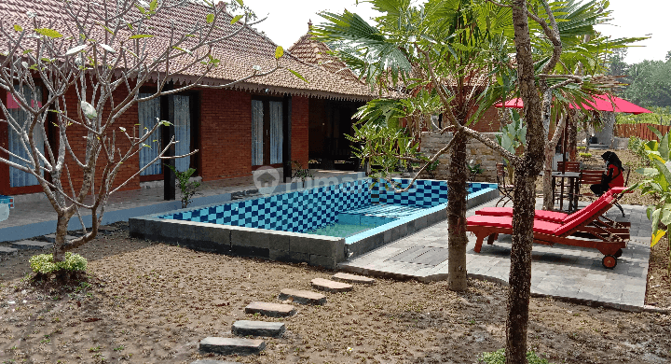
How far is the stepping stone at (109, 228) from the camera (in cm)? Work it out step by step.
Edge pixels: (98, 229), (117, 229)
Real span ≈ 33.0 cm
Span in the image = 117 - 98 = 19 px
Focal length ≈ 570 px
Depth = focal length · real span / span in the image = 570 · 33.0 / 19 = 990.0 cm
